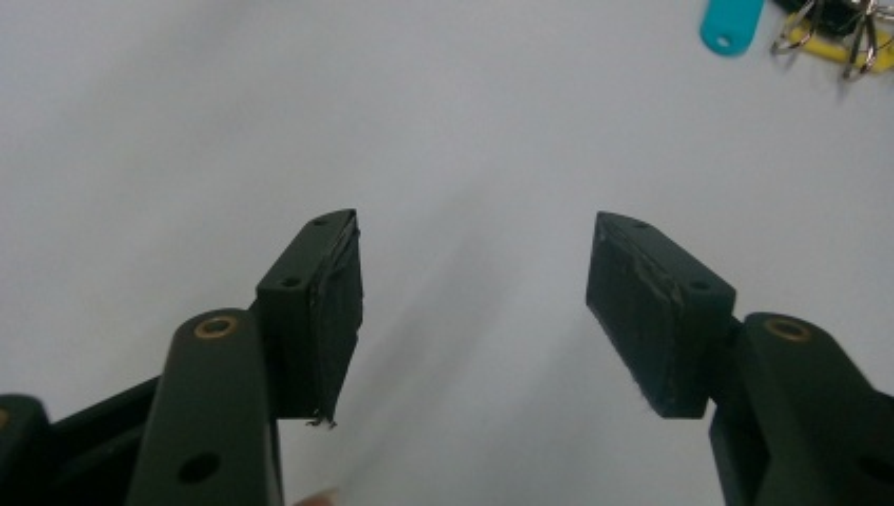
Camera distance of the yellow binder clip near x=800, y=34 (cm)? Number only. 19.5
